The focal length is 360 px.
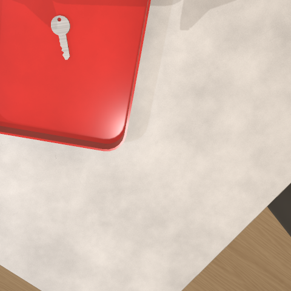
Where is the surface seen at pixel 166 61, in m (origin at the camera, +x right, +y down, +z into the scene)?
(0.023, -0.094, 0.399)

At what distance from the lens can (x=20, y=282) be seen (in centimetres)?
154.0

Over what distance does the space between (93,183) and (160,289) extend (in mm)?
180

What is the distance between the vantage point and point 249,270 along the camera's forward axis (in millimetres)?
1563

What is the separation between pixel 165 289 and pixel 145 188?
154 mm

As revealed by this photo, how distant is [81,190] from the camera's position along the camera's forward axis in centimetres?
44.3

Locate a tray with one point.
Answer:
(51, 84)

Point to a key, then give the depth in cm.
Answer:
(62,32), 37.9 cm

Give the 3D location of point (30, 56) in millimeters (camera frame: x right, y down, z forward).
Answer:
(-127, -99, 388)

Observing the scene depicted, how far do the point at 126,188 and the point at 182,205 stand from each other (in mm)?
74

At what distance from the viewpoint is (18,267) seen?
18.62 inches

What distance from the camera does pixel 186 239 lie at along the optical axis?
46.9 centimetres

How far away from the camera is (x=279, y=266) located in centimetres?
156.1

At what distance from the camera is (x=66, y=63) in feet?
1.287

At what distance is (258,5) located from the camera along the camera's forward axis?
0.386 meters
